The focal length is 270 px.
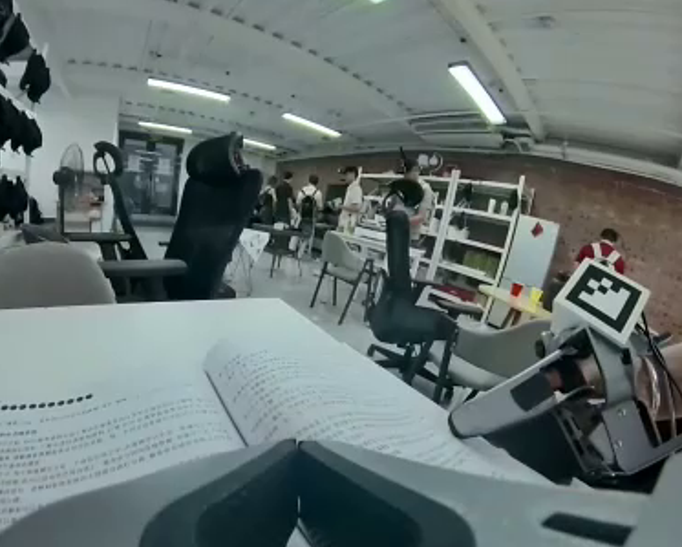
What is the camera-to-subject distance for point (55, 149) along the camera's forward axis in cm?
286.3

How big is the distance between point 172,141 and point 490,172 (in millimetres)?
5519

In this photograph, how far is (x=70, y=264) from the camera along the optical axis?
0.392 m

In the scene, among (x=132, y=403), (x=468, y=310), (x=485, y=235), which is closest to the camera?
(x=132, y=403)

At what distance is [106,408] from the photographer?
124 millimetres

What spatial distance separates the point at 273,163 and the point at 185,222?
4.964 metres

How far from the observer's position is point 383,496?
0.194ft

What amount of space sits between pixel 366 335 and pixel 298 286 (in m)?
1.295

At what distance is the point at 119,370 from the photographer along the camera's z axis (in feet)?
0.535

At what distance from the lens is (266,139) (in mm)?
5274

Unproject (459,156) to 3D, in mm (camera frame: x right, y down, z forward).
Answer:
(1959, -1912, 4341)

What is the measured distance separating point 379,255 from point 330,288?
3.560 ft

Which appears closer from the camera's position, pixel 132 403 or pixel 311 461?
pixel 311 461

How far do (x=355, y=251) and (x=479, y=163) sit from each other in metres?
3.070

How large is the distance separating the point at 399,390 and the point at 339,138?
5944mm

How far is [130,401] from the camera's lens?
13.8 cm

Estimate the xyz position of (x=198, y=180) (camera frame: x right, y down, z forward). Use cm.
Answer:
(-53.6, -37.5, 95.8)

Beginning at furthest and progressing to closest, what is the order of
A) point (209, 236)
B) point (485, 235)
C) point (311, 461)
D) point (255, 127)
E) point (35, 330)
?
1. point (255, 127)
2. point (485, 235)
3. point (209, 236)
4. point (35, 330)
5. point (311, 461)

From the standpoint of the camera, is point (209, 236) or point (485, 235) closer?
point (209, 236)

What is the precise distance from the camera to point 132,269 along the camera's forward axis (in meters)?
0.502

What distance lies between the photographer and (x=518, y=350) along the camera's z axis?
889 mm

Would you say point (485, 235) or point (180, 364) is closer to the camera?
point (180, 364)

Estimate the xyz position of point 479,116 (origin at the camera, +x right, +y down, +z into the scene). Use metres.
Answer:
(1.978, -2.200, 3.547)
